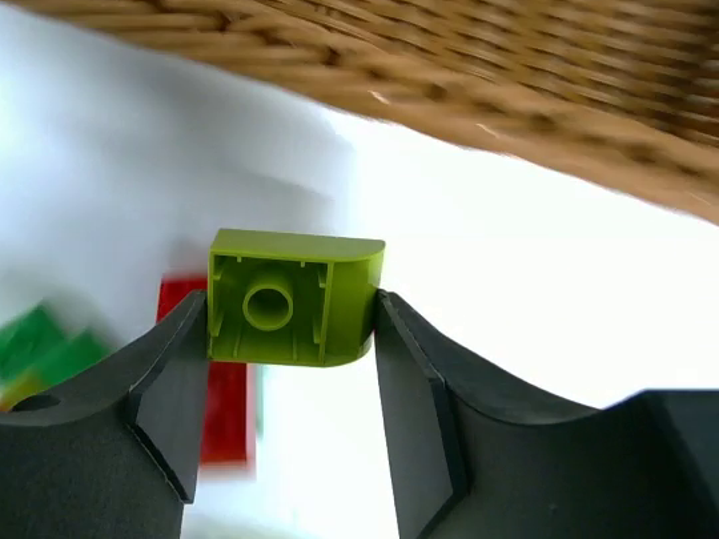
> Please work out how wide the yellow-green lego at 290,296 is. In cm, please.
Best guess: 4.2cm.
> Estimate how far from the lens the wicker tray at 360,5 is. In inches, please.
Somewhere near 6.6in.
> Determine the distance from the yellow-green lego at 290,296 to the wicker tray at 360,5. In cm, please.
My estimate is 9.8cm.
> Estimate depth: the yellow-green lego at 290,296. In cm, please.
The camera is 13.1cm from the yellow-green lego at 290,296.
